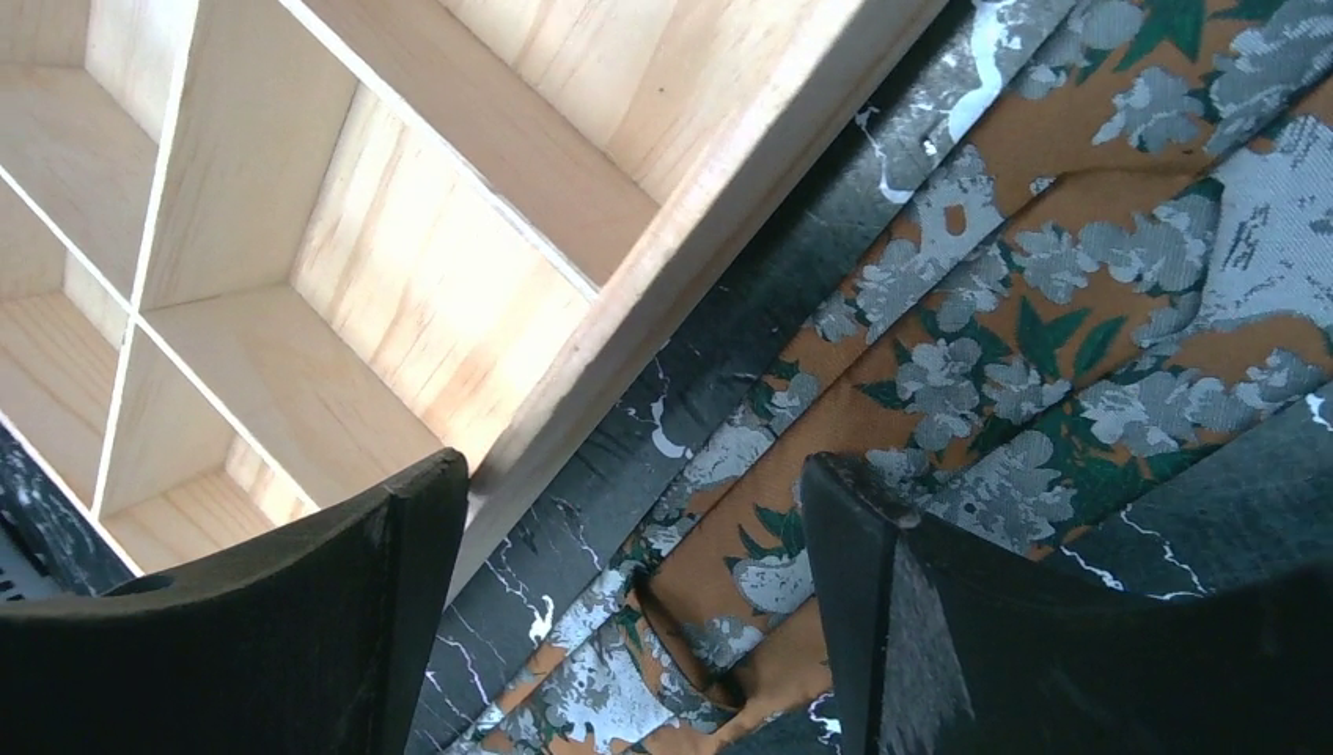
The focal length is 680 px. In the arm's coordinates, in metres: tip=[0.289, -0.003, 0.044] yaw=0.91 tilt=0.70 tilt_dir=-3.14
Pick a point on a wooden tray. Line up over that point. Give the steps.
Wooden tray: pixel (376, 213)
Where the gripper would land: (692, 416)
Offset right in the image ~ -0.098 m
Offset up in the image ~ 0.048 m
Image right, in the arm's axes = (cos(yaw), sin(yaw)) = (cos(0.91), sin(0.91)) = (0.614, 0.790)
Image up, in the arm's axes = (-sin(yaw), cos(yaw)) = (-0.790, 0.614)
Move = offset right * image right + offset up * image up = -0.098 * (0.614, 0.790) + 0.048 * (-0.790, 0.614) = (-0.098, -0.048) m
Goal = tip + move = (0.289, -0.003) + (-0.098, -0.048) = (0.191, -0.051) m
Distance to move = sqrt((-0.098)**2 + (-0.048)**2) = 0.109 m
Already lined up (within 0.02 m)? 0.109 >= 0.02, so no
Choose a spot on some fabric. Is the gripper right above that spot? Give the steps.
Fabric: pixel (1075, 321)
Where the gripper would land: (692, 416)
Offset right in the image ~ 0.081 m
Offset up in the image ~ 0.035 m
Image right, in the arm's axes = (cos(yaw), sin(yaw)) = (cos(0.91), sin(0.91)) = (0.614, 0.790)
Image up, in the arm's axes = (-sin(yaw), cos(yaw)) = (-0.790, 0.614)
Move = offset right * image right + offset up * image up = 0.081 * (0.614, 0.790) + 0.035 * (-0.790, 0.614) = (0.022, 0.085) m
Goal = tip + move = (0.289, -0.003) + (0.022, 0.085) = (0.311, 0.082) m
Distance to move = sqrt(0.022**2 + 0.085**2) = 0.088 m
Lined up (within 0.02 m)? 0.088 >= 0.02, so no
